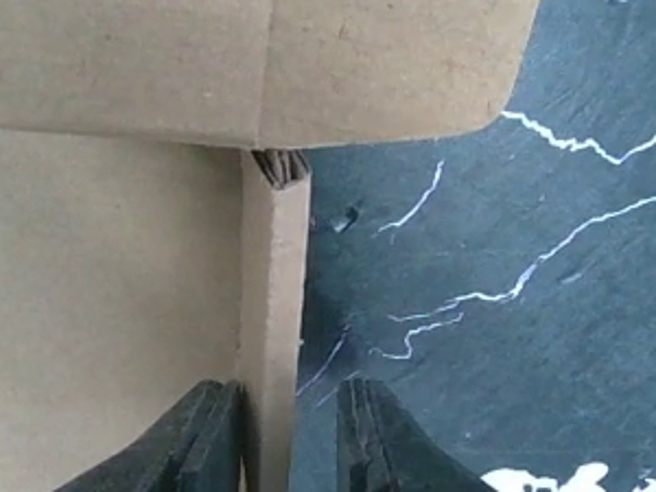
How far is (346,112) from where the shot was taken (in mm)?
104

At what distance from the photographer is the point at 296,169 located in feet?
0.367

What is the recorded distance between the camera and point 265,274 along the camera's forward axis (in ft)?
0.390

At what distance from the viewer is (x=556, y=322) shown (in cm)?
16.1

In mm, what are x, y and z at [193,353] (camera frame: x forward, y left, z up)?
(151, 24, -19)

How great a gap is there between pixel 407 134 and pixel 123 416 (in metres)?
0.079

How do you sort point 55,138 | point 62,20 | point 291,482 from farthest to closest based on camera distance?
point 291,482 > point 55,138 > point 62,20

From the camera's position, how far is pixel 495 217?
0.497 ft

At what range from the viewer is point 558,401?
0.169 metres

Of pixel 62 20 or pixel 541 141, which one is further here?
pixel 541 141

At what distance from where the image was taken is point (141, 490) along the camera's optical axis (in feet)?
0.296

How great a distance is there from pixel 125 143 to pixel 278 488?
0.191 feet

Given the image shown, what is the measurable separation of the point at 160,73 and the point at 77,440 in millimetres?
81

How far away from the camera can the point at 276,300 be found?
11.6 centimetres

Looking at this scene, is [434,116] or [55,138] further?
[55,138]

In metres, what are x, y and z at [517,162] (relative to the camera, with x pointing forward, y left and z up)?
(0.148, -0.032, 0.014)

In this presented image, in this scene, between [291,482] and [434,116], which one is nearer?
[434,116]

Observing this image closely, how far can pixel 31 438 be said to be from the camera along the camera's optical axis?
0.152 m

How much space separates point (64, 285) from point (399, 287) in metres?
0.058

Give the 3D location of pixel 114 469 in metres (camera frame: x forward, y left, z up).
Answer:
(0.099, 0.025, -0.026)

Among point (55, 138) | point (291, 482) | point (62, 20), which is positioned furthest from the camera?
point (291, 482)

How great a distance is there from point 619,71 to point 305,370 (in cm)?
7.5

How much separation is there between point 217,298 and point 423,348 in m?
0.040
